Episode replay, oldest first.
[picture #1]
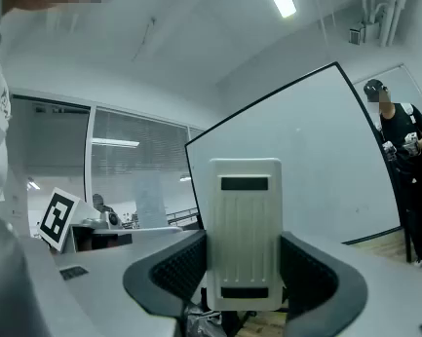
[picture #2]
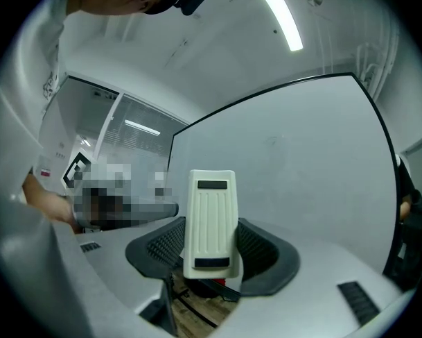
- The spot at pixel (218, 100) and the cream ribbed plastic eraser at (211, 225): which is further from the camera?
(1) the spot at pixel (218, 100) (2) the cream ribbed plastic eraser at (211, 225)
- 1
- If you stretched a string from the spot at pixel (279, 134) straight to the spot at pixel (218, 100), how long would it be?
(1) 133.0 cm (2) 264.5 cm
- 2
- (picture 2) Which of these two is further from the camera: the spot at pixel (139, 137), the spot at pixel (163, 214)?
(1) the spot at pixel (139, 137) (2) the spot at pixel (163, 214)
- 1
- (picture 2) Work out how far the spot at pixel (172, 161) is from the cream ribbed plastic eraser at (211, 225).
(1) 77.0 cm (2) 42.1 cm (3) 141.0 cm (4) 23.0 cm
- 1
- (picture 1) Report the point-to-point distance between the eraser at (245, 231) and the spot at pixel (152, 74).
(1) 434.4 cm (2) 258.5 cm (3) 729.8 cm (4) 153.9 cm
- 2
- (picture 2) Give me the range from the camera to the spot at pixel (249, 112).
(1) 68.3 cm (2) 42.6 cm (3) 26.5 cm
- 2
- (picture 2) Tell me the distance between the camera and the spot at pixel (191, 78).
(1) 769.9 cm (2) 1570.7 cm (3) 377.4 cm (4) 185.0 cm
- 4
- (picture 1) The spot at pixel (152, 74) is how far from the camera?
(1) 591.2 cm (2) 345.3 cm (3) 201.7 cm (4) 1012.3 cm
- 3
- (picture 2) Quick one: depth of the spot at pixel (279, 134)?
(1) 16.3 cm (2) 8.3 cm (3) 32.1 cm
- 3
